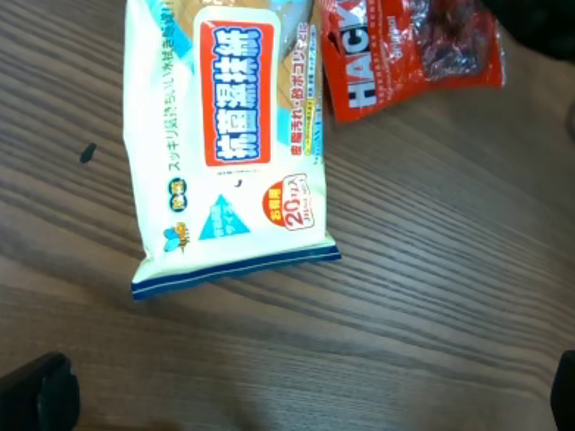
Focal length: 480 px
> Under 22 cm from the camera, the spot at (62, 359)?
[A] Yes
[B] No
A
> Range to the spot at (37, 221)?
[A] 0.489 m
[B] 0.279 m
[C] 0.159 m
B
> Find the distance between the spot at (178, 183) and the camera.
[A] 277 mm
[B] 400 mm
A
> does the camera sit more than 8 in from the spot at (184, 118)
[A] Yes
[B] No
A
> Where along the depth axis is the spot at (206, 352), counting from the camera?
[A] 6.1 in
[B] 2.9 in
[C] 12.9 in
C
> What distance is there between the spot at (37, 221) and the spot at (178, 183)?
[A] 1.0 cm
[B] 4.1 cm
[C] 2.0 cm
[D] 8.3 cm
D
